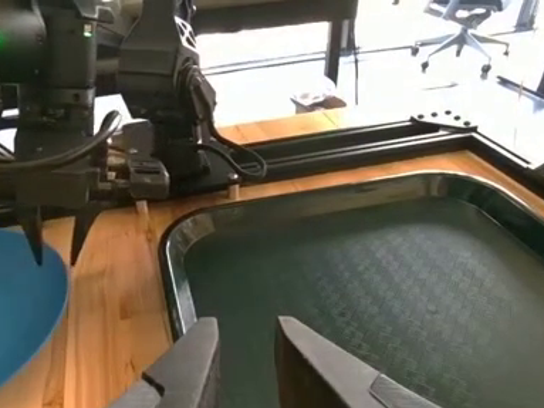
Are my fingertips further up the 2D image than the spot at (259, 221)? No.
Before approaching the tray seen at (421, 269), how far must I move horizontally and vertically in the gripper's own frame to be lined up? Move the gripper 181 millimeters to the right and 98 millimeters down.
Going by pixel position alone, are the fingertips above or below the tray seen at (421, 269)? In the image, the fingertips are below the tray seen at (421, 269).
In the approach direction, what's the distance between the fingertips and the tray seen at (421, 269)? 286 millimeters in the pointing direction.
